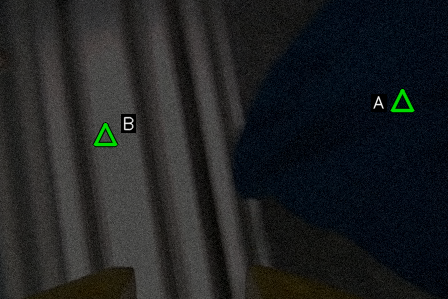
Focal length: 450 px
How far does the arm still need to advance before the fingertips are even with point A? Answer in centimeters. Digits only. 6.7
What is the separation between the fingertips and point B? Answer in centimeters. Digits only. 9.6
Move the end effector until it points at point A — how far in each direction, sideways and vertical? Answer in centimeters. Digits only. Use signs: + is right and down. [7.0, -1.3]
